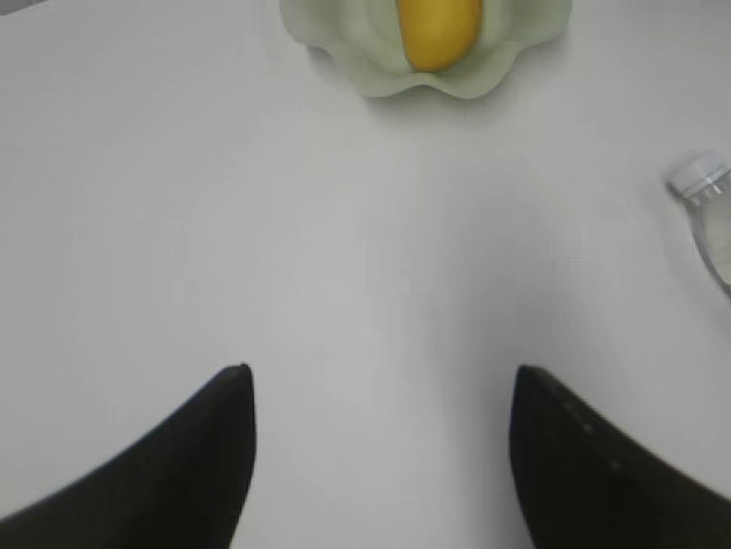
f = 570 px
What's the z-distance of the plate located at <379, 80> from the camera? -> It's about 38.7 cm away.
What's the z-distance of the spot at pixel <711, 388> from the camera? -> It's about 37.9 cm away.
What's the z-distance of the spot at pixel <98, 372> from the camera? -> It's about 43.5 cm away.
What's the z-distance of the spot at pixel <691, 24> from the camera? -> It's about 40.2 cm away.
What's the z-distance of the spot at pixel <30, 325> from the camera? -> It's about 44.6 cm away.
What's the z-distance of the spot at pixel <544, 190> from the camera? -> It's about 40.5 cm away.
